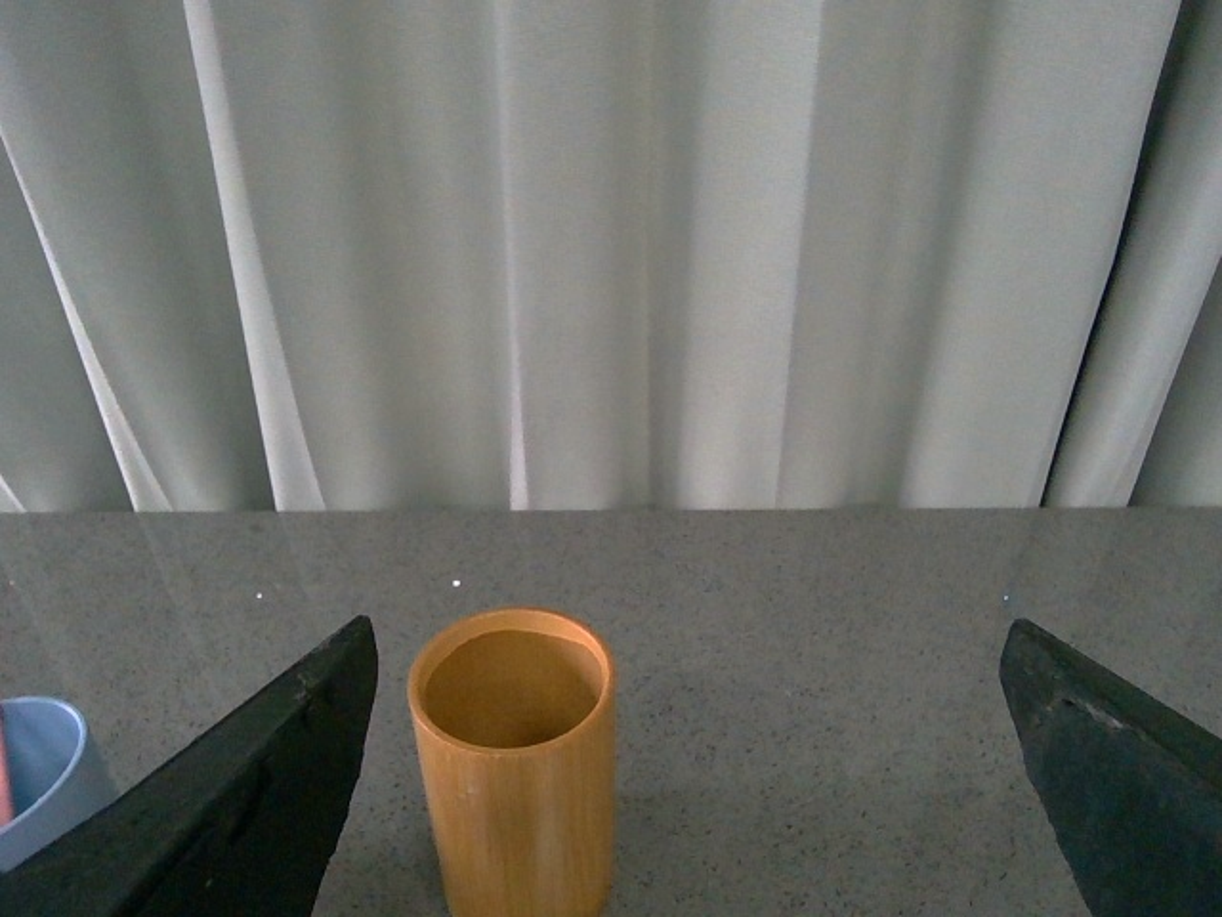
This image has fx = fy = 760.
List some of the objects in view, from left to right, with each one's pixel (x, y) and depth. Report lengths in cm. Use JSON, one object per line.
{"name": "light blue cup", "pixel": [58, 776], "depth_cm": 33.6}
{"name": "gray curtain", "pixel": [272, 255], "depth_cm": 52.1}
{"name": "orange wooden cup", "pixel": [512, 709], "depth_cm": 35.7}

